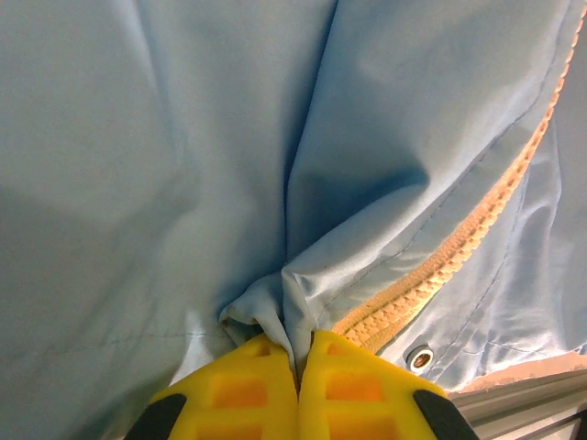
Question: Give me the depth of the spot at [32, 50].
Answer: 6.6 centimetres

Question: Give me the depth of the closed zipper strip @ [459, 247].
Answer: 12.5 centimetres

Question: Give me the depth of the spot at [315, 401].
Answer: 6.2 centimetres

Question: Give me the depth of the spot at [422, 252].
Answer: 11.8 centimetres

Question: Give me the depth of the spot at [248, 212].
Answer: 9.7 centimetres

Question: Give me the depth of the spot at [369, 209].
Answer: 10.0 centimetres

